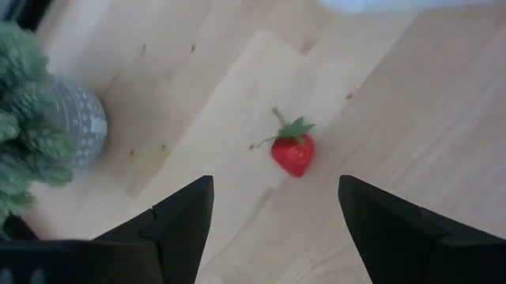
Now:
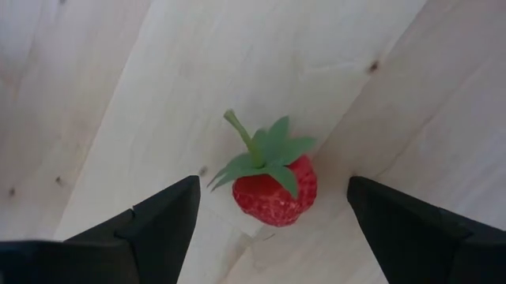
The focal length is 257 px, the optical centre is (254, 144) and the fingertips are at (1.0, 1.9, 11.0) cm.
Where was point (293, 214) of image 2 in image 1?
[300, 160]
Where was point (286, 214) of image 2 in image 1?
[297, 159]
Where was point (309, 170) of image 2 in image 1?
[312, 142]
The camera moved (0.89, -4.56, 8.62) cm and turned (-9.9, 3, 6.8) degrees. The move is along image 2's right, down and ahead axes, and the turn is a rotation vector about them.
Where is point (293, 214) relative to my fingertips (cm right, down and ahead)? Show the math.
Same point in image 1: (300, 160)
Lens distortion: small
Without the rotation = (300, 160) rotated by (9.9, -3, -6.8) degrees = (285, 111)
Parallax in y = 111 - 214 = -103 px
Pixels from centre = 111 - 144 = -33 px
Depth = (focal length × move down - pixels from centre × move ahead) / parallax = (257 × (-4.56) - (-33) × 8.62) / (-103) = (-1171.92 - (-284.46)) / (-103) = -887.46 / (-103) = 8.6 cm
Right of the camera = (x - centre x) × depth / focal length = (293 - 254) × 8.6 / 257 = 1.3 cm
Down from the camera = (y - centre y) × depth / focal length = (214 - 144) × 8.6 / 257 = 2.3 cm
Offset = (right, down, depth) - fingertips = (1.3, 2.3, 8.6) - (1.0, 1.9, 11.0) = (0.3, 0.4, -2.4) cm
Would the fingertips close on that exact spot? yes
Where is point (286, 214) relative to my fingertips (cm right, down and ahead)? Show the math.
Same point in image 1: (297, 159)
Lens distortion: small
Without the rotation = (297, 159) rotated by (9.9, -3, -6.8) degrees = (282, 110)
Parallax in y = 110 - 214 = -104 px
Pixels from centre = 110 - 144 = -34 px
Depth = (focal length × move down - pixels from centre × move ahead) / parallax = (257 × (-4.56) - (-34) × 8.62) / (-104) = (-1171.92 - (-293.08)) / (-104) = -878.84 / (-104) = 8.5 cm
Right of the camera = (x - centre x) × depth / focal length = (286 - 254) × 8.5 / 257 = 1.1 cm
Down from the camera = (y - centre y) × depth / focal length = (214 - 144) × 8.5 / 257 = 2.3 cm
Offset = (right, down, depth) - fingertips = (1.1, 2.3, 8.5) - (1.0, 1.9, 11.0) = (0.1, 0.4, -2.5) cm
Would the fingertips close on that exact spot? maybe
